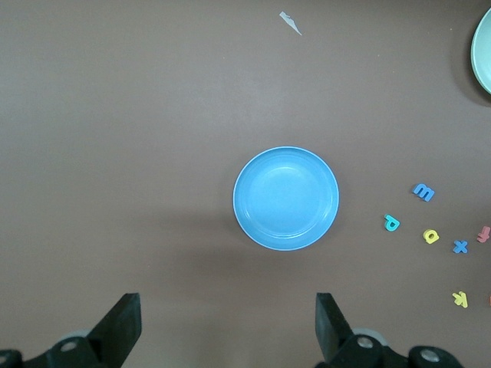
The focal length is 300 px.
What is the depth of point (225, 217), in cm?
58.4
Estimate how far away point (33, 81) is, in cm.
54.8
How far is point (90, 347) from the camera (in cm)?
10.4
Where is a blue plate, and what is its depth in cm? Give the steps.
Position in the image: (285, 191)
Edges: (248, 235), (323, 161)
Span in pixels = sqrt((323 - 248)**2 + (235 - 161)**2) = 105 px
Real span ~ 19.7 cm
Distance = focal length * real span / span in pixels = 300 * 19.7 / 105 = 56.3 cm
